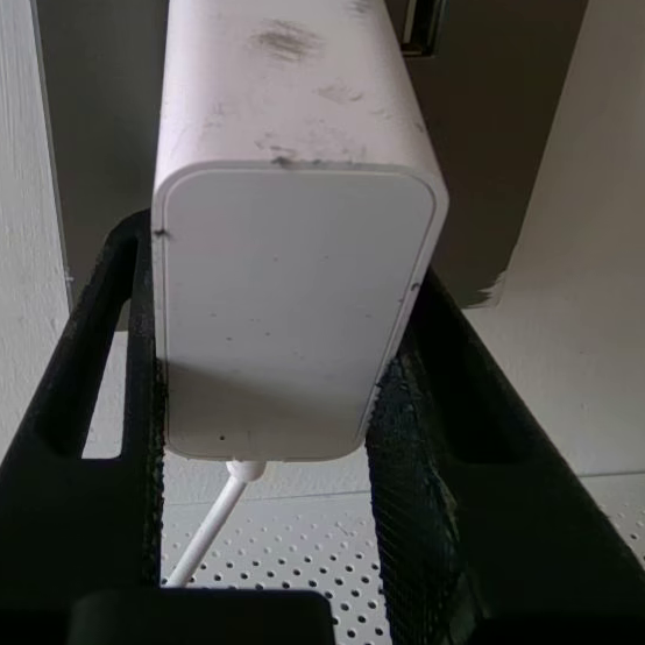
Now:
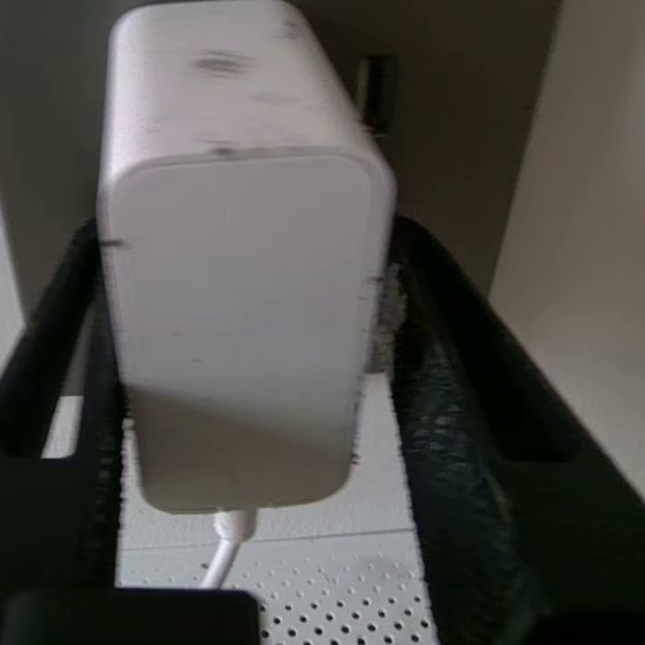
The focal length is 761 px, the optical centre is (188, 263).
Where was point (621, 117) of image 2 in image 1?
out of view
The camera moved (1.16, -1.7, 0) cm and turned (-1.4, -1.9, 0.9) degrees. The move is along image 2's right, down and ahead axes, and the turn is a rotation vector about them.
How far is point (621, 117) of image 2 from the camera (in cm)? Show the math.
Match in image 1: out of view, so can't triangulate
Estimated depth ~ 12.9 cm
